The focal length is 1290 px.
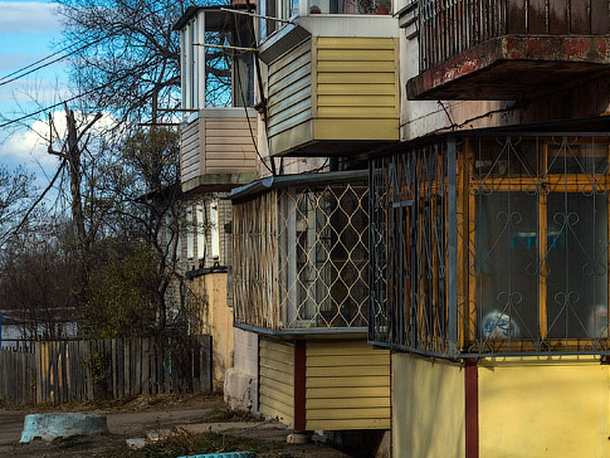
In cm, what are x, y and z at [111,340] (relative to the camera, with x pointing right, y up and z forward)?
(-395, -230, 2718)

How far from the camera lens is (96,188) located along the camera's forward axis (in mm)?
31729

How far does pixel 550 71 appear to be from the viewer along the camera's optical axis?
9638 millimetres

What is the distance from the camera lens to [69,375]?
90.1 feet

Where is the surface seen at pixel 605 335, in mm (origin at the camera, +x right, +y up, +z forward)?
(2198, -778, 9313)

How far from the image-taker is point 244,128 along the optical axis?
71.6 ft

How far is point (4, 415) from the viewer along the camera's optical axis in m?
26.8

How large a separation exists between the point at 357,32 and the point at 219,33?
10.6 m

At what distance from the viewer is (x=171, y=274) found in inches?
1142

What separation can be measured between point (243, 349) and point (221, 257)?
501 cm

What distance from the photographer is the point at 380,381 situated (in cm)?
1486

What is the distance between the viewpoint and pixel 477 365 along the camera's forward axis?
926cm

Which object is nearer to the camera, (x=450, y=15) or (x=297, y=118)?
(x=450, y=15)

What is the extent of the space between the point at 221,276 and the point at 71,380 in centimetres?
397

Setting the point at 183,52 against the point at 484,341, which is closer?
the point at 484,341

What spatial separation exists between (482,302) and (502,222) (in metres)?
0.62

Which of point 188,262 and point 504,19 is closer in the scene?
point 504,19

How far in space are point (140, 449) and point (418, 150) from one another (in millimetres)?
8411

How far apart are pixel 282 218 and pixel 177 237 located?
16376mm

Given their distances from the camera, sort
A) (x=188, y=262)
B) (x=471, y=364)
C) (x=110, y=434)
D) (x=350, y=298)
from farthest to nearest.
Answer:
(x=188, y=262) → (x=110, y=434) → (x=350, y=298) → (x=471, y=364)

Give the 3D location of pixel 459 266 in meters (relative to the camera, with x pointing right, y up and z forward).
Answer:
(1.13, -0.27, 9.44)

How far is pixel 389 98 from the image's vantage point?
1457 cm

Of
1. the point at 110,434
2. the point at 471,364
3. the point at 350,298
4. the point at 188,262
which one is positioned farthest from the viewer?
the point at 188,262
